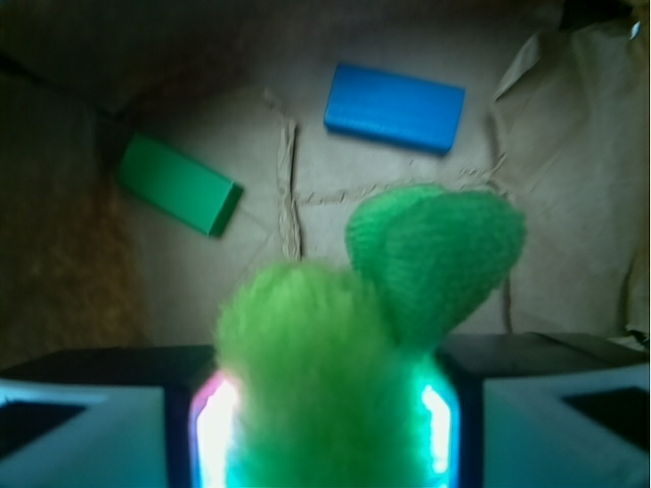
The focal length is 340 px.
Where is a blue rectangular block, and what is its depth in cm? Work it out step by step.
Location: (378, 106)
Edge pixels: (329, 95), (458, 122)
Apparent span = √((458 − 329)² + (122 − 95)²) = 132 px
Physical span ≈ 6.1 cm
Distance = focal length × physical span ÷ apparent span = 340 × 6.1 ÷ 132 = 15.7 cm
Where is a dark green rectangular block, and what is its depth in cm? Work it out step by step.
Location: (164, 177)
Edge pixels: (125, 154), (231, 215)
Apparent span = √((231 − 125)² + (215 − 154)²) = 122 px
Physical span ≈ 6.6 cm
Distance = focal length × physical span ÷ apparent span = 340 × 6.6 ÷ 122 = 18.4 cm
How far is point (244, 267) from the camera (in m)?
0.18
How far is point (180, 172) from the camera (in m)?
0.17
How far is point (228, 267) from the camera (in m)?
0.18
